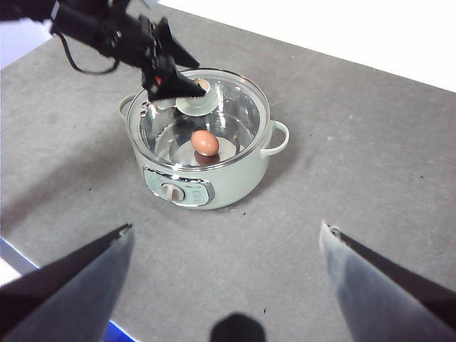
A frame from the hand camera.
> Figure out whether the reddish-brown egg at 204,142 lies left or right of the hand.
left
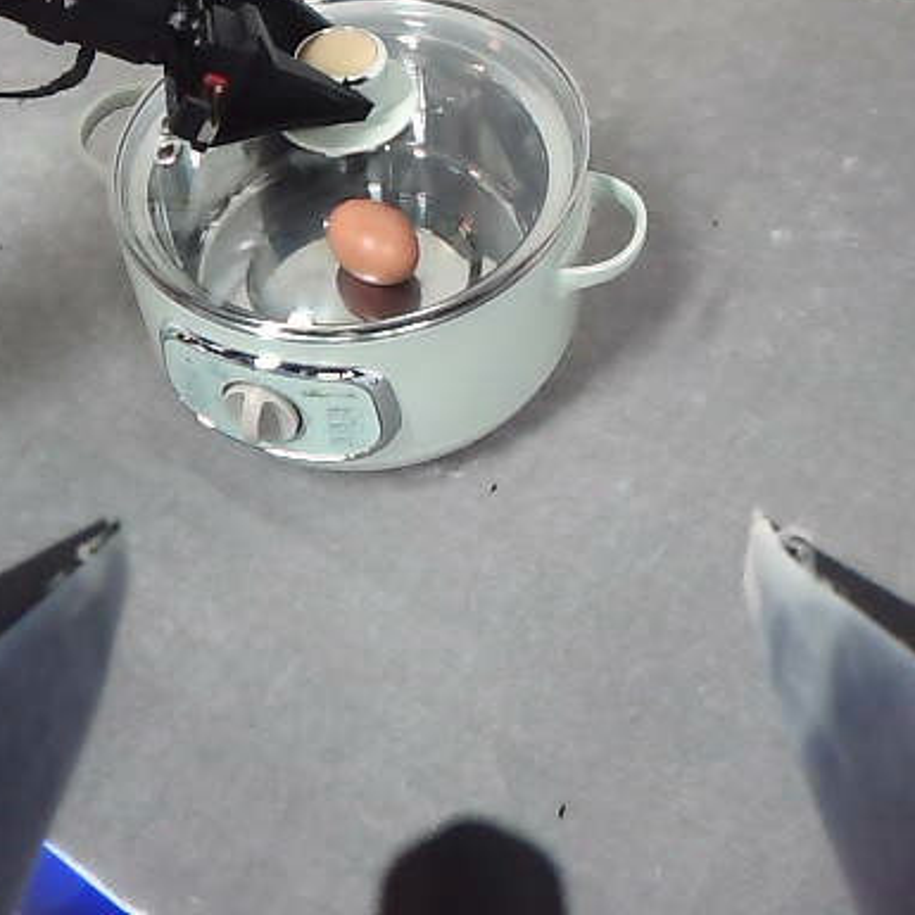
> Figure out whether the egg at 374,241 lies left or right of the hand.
left
